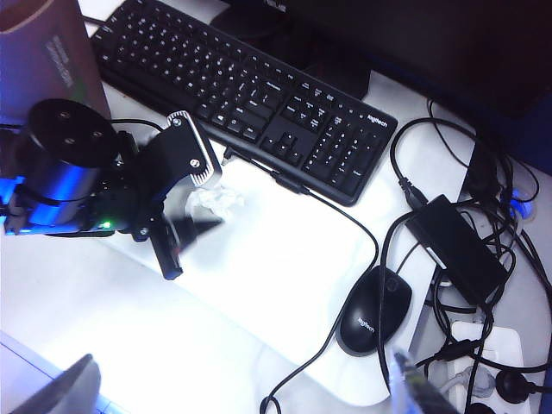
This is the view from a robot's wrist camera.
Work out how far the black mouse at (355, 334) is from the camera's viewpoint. 420 mm.
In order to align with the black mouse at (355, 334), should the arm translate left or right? Right.
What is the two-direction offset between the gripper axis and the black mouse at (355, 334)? Right: 84 mm / down: 255 mm.
